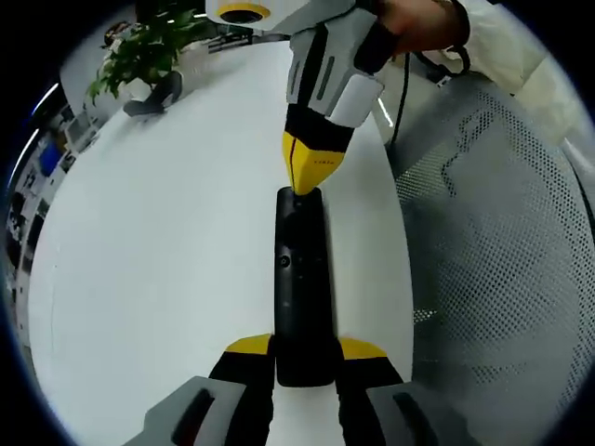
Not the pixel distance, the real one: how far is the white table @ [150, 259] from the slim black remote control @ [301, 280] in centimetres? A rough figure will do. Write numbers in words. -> Fifteen centimetres
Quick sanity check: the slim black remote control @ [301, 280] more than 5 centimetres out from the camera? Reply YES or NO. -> YES
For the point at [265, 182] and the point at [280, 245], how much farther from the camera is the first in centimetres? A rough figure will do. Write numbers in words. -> Five centimetres
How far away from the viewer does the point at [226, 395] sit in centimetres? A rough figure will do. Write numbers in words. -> Five centimetres
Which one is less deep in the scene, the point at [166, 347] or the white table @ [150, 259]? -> The point at [166, 347]
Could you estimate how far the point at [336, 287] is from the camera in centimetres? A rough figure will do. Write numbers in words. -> Fourteen centimetres
